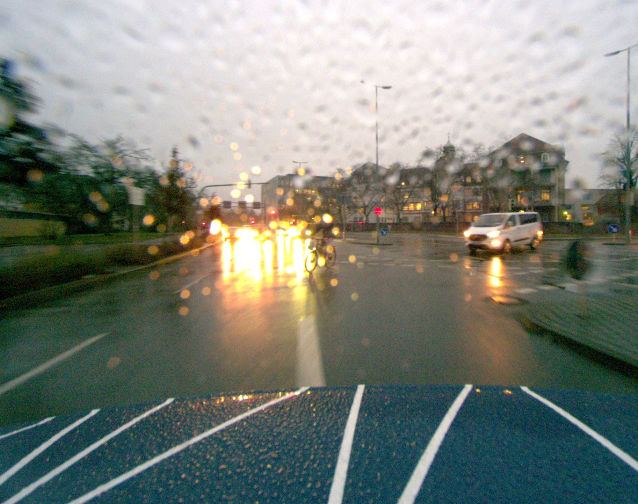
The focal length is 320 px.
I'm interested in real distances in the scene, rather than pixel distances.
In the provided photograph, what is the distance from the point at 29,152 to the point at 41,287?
11.2ft

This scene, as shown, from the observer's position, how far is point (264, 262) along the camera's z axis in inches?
608

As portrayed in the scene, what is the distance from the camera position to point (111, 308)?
7.59 m

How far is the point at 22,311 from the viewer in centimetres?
795

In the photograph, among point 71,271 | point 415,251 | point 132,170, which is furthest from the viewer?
point 132,170

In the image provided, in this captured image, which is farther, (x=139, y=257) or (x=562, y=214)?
(x=562, y=214)

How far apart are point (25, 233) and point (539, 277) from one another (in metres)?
51.5

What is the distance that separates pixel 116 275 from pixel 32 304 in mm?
3852

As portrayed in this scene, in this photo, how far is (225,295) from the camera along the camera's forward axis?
8467mm

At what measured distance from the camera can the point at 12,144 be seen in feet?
27.2

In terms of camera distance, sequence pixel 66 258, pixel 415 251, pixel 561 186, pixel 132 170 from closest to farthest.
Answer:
1. pixel 66 258
2. pixel 415 251
3. pixel 132 170
4. pixel 561 186

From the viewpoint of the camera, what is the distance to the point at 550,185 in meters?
62.1

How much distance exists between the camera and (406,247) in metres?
20.5

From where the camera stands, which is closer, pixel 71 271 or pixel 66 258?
pixel 71 271

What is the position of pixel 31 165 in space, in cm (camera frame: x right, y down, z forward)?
(-699, -219, 877)

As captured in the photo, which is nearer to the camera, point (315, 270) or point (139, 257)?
point (315, 270)

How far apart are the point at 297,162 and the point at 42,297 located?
48017mm

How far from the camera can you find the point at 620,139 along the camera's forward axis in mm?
56096

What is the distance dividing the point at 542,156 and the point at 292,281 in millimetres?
76338

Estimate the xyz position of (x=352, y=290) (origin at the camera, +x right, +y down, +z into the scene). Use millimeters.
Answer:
(888, 964, 8066)

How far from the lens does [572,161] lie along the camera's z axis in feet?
195

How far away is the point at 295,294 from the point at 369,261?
6638mm

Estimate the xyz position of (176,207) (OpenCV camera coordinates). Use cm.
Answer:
(-845, -276, 2061)
